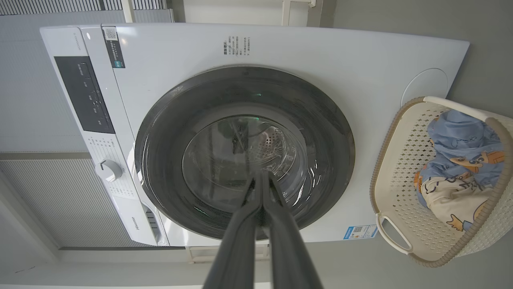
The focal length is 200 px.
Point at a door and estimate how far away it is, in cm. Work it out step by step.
Pixel: (160, 160)
Endpoints: (136, 164), (352, 135)
Apparent size = √((352 − 136)² + (164 − 135)²) = 218 px
Physical size ≈ 43.3 cm
Depth = focal length × physical size ÷ apparent size = 200 × 43.3 ÷ 218 = 39.7 cm
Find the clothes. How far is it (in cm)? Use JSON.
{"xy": [456, 137], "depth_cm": 30.6}
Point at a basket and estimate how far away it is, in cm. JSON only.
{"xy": [394, 160], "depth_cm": 45.2}
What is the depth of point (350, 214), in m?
0.559
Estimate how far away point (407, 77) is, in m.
0.377
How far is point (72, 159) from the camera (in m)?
1.468
